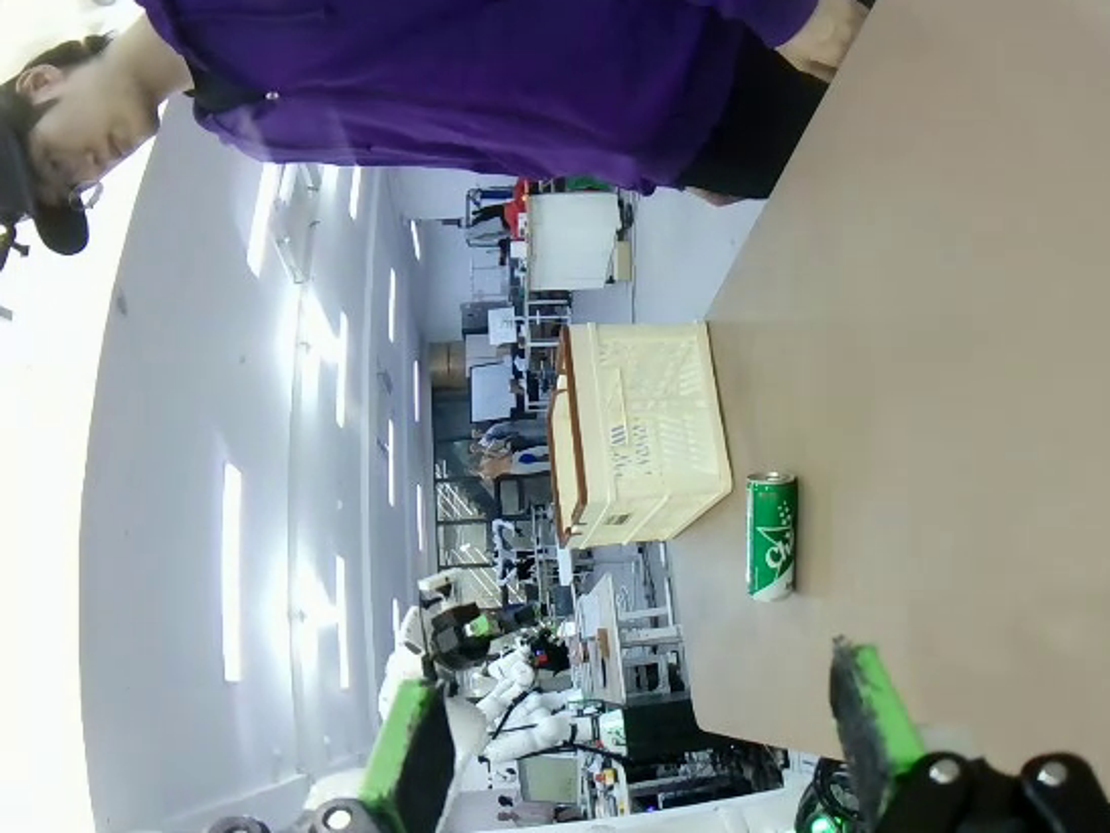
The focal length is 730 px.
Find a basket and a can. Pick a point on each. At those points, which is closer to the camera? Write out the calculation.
Basket: at (649, 450), depth: about 95.3 cm
Can: at (772, 534), depth: about 77.2 cm
Depths: 77.2 < 95.3
Closer: can
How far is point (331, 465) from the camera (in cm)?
484.0
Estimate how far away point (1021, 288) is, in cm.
39.3
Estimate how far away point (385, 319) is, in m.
5.08
